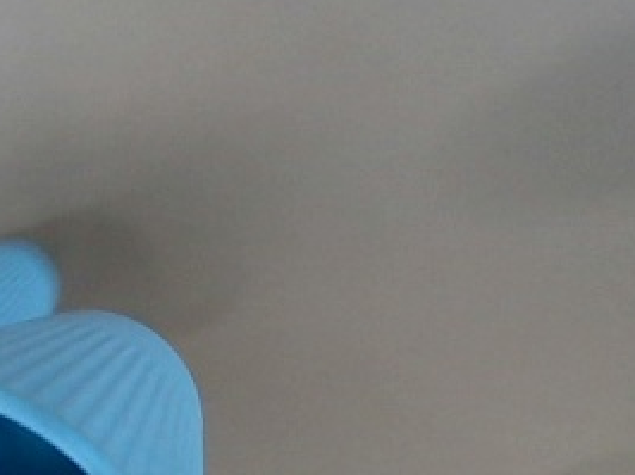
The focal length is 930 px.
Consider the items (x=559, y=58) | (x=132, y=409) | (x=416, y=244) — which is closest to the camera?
(x=132, y=409)

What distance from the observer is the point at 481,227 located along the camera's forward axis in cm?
48.3

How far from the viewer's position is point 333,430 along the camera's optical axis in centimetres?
52.3

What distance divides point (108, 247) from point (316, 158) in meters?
0.122

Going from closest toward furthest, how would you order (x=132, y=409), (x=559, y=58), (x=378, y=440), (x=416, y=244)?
(x=132, y=409) → (x=559, y=58) → (x=416, y=244) → (x=378, y=440)

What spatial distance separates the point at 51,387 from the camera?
14.0 centimetres

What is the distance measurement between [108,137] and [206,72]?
0.062m

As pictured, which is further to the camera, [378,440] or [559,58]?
[378,440]

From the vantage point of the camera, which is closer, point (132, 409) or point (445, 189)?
point (132, 409)

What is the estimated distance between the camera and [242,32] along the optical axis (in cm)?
45.5

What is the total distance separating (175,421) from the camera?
179 millimetres

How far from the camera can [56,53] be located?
1.511 feet

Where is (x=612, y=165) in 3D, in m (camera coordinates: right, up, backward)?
(0.146, 0.036, -0.471)

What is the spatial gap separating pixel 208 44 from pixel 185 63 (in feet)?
0.051

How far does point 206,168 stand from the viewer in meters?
0.478

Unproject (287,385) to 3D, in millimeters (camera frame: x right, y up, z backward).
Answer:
(-18, -82, -515)

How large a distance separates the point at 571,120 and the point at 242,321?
0.200 meters

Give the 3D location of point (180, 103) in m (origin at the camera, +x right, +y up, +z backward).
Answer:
(-0.071, 0.068, -0.467)

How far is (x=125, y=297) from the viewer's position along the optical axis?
0.501m

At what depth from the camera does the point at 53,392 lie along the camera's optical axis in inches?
5.42

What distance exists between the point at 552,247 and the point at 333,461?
17.2 cm

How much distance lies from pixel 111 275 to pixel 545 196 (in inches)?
9.14
